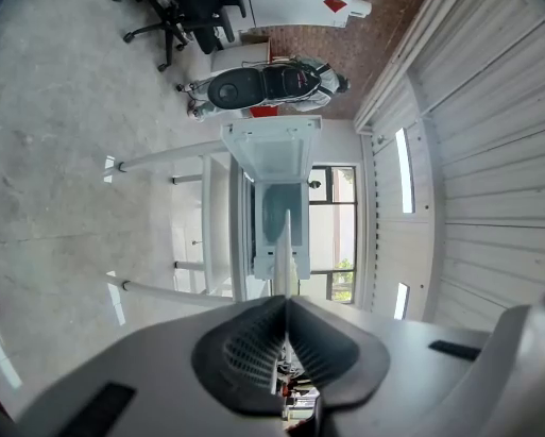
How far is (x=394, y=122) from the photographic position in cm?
196.6

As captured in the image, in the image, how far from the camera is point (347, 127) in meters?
2.971

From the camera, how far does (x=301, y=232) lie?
59.0cm

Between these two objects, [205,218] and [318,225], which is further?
[318,225]

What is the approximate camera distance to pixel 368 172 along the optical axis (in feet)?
9.412

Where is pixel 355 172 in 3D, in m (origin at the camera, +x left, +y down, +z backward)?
(-1.797, -1.007, -3.159)

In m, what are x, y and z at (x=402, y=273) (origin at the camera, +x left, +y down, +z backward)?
(-2.037, 0.884, -2.007)

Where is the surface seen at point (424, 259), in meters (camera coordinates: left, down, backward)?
(-1.971, 0.547, -1.546)

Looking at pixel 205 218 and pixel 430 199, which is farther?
pixel 430 199

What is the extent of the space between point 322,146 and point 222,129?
3251mm

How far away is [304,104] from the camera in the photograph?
43.60 inches

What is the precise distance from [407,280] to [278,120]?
9.145ft

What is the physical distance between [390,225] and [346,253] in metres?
1.153

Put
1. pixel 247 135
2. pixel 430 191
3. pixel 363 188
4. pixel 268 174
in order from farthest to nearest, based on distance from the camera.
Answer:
pixel 363 188, pixel 430 191, pixel 268 174, pixel 247 135

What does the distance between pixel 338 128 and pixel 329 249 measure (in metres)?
2.639

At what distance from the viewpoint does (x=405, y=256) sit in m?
1.957

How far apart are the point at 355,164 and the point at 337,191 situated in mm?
709

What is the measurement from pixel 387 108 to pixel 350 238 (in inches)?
104.82

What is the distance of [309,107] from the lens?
3.714 feet

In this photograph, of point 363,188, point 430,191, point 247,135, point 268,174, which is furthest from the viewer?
point 363,188

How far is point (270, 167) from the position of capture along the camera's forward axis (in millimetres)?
482

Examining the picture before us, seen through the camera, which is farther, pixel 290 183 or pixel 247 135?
pixel 290 183

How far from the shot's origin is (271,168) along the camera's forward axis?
49.1cm
